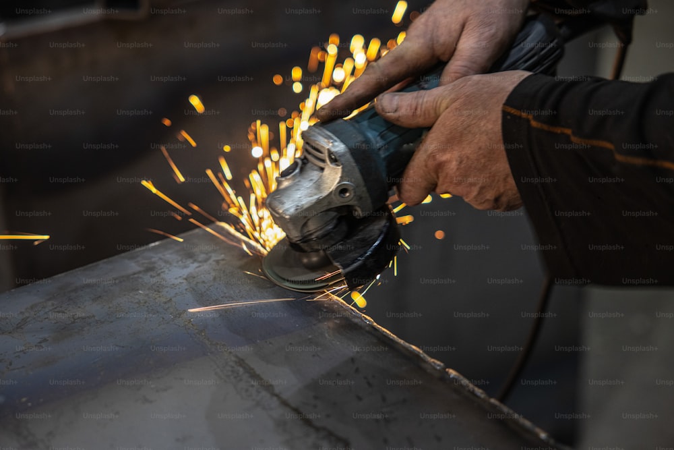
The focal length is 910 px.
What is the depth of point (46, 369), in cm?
62.5
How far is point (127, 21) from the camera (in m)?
1.050
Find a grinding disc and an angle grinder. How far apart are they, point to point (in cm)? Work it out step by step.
Grinding disc: at (296, 272), depth ≈ 70.2 cm
Angle grinder: at (363, 183), depth ≈ 65.9 cm
Gap in the image plane ≈ 8.3 cm
Depth gap = 70.2 - 65.9 = 4.3 cm
Straight-line distance = √(gap in the image plane² + depth gap²) = √(8.3² + 4.3²) = 9.3 cm
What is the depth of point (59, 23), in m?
1.000
